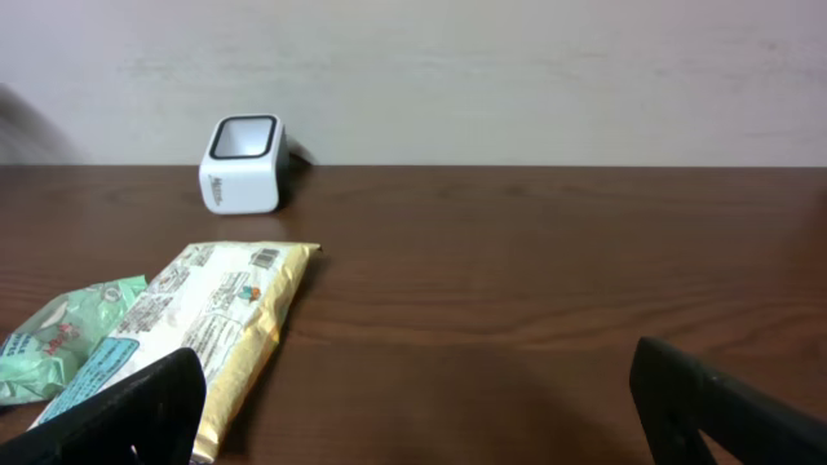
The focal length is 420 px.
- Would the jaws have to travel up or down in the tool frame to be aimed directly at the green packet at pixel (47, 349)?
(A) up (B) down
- (B)
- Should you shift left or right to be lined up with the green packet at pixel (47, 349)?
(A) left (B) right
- (A)
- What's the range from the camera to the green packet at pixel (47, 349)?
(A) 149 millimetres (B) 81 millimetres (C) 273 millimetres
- (C)
